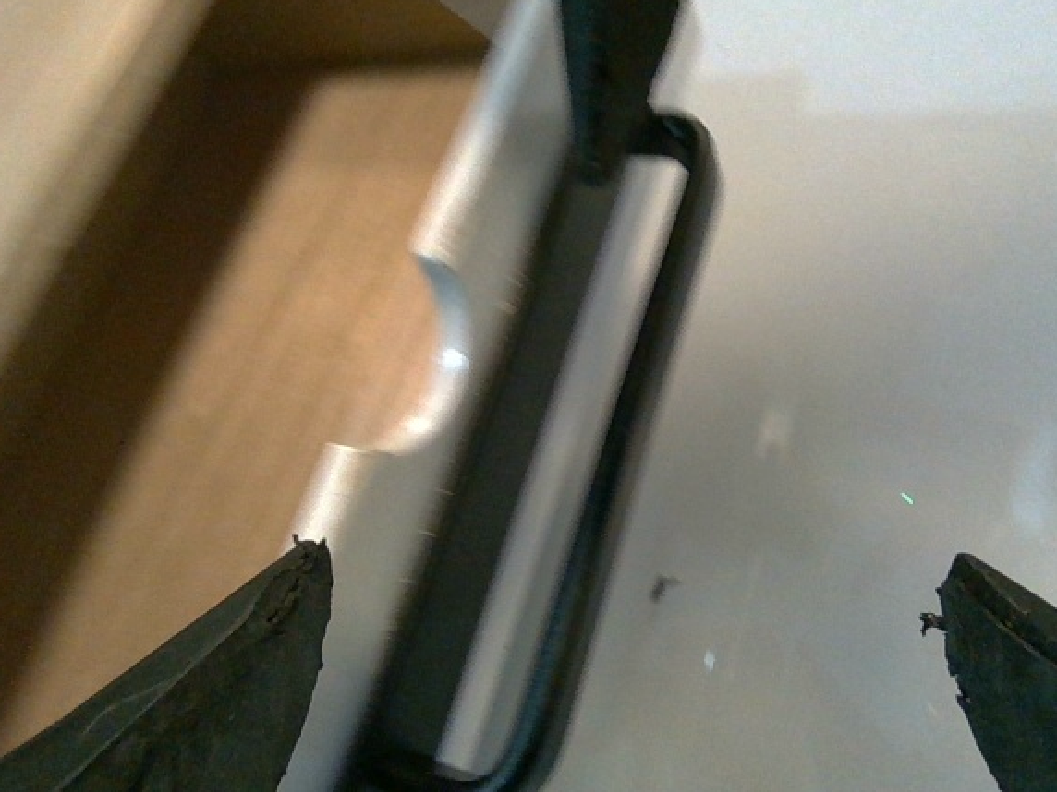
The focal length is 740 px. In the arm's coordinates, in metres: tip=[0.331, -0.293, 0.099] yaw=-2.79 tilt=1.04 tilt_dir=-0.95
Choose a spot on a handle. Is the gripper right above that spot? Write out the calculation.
Handle: pixel (614, 501)
Spot straight below the gripper: (811, 705)
Error right in the picture ≈ -0.012 m
Error up in the picture ≈ 0.023 m
Picture right, in the arm's axes = (cos(yaw), sin(yaw)) = (cos(-2.79), sin(-2.79)) = (-0.939, -0.344)
Picture up, in the arm's axes = (-sin(yaw), cos(yaw)) = (0.344, -0.939)
Move = error right × picture right + error up × picture up = -0.012 × (-0.939, -0.344) + 0.023 × (0.344, -0.939) = (0.019, -0.017) m
Goal = tip + move = (0.331, -0.293) + (0.019, -0.017) = (0.350, -0.310) m
Length of the move = √(0.019² + (-0.017)²) = 0.025 m
Lined up (within 0.02 m)? 0.025 ≥ 0.02, so no
